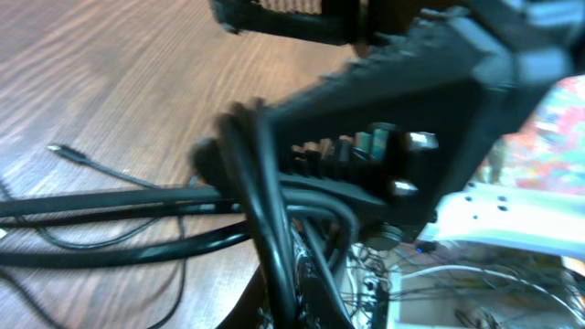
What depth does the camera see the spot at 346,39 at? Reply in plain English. Depth: 173 mm.
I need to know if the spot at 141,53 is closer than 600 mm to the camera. yes
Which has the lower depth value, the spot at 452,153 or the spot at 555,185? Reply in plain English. It's the spot at 452,153.
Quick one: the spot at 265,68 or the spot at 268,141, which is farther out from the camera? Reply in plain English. It's the spot at 265,68.
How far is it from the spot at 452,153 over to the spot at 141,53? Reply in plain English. Approximately 386 mm.
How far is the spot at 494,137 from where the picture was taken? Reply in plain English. About 69 mm from the camera.
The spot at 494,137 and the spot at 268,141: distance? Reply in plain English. About 54 mm apart.
